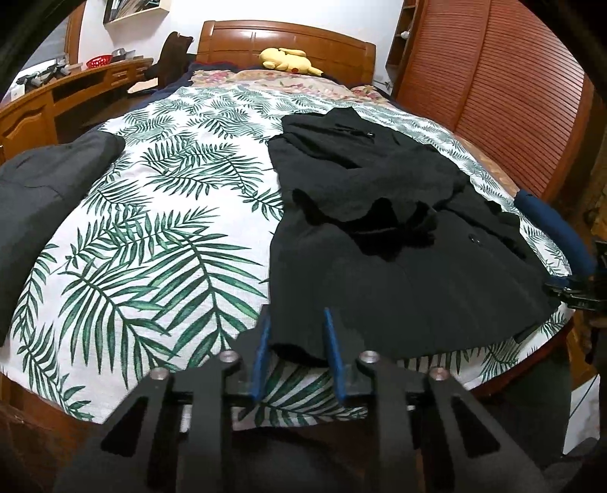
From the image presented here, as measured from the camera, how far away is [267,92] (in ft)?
2.609

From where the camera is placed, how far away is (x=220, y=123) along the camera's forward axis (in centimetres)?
39.7

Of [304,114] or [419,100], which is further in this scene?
[419,100]

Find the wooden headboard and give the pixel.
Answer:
[285, 42]

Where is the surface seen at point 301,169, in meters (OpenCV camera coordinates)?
(0.000, -0.106, 0.285)

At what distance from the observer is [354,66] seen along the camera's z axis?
1.469 metres

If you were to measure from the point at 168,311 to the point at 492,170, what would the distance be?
3.180ft

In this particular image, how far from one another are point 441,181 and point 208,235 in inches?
13.61

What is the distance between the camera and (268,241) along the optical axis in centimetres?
18.1

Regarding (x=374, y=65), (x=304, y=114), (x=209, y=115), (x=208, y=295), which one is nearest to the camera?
(x=208, y=295)

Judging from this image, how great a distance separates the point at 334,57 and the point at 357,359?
2.115 metres

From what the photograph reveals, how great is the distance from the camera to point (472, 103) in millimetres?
794

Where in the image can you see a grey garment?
[46, 197]

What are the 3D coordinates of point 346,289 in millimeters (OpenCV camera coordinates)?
(28, 23, 144)

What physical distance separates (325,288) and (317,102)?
0.925m

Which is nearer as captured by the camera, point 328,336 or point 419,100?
point 328,336

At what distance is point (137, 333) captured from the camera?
104mm

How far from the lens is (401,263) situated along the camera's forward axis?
177 mm

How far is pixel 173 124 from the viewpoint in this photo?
399 mm
